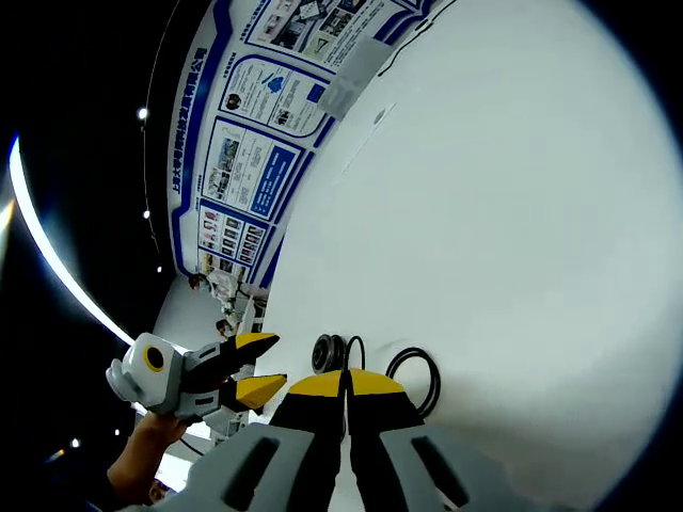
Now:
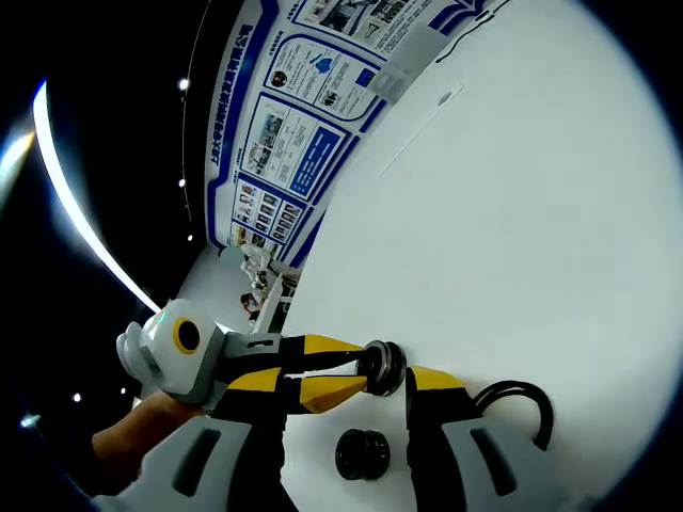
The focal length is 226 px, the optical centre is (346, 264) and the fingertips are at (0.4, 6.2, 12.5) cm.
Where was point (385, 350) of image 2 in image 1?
[330, 341]
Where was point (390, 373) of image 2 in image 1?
[334, 357]
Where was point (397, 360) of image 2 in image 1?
[340, 347]
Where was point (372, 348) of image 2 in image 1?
[321, 340]
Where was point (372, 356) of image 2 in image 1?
[322, 346]
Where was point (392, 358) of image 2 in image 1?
[335, 346]
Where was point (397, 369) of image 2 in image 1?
[339, 354]
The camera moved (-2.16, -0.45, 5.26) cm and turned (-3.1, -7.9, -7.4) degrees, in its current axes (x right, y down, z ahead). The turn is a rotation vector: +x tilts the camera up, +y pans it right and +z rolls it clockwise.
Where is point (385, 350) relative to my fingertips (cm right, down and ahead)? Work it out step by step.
Match in image 1: (330, 341)
Lens distortion: too large to triangulate
Depth ~ 15.1 cm
Right of the camera ~ 2.8 cm
Down from the camera ~ 6.1 cm
Offset = (right, down, depth) - fingertips = (2.8, 6.1, 15.1) - (0.4, 6.2, 12.5) = (2.4, -0.1, 2.6) cm
Between the fingers? no
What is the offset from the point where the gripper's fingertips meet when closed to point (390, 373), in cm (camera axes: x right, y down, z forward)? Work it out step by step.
Match in image 1: (334, 357)
Lens distortion: too large to triangulate
Depth ~ 14.0 cm
Right of the camera ~ 3.0 cm
Down from the camera ~ 7.5 cm
Offset = (right, down, depth) - fingertips = (3.0, 7.5, 14.0) - (0.4, 6.2, 12.5) = (2.6, 1.3, 1.5) cm
Between the fingers? maybe
